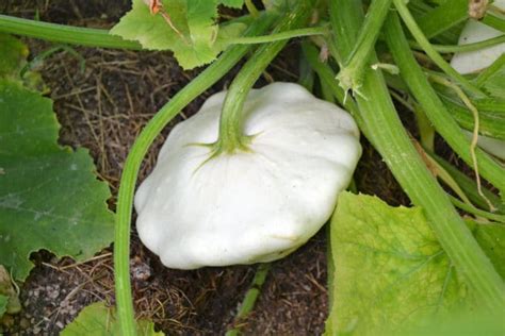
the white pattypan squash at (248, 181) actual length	0.16 m
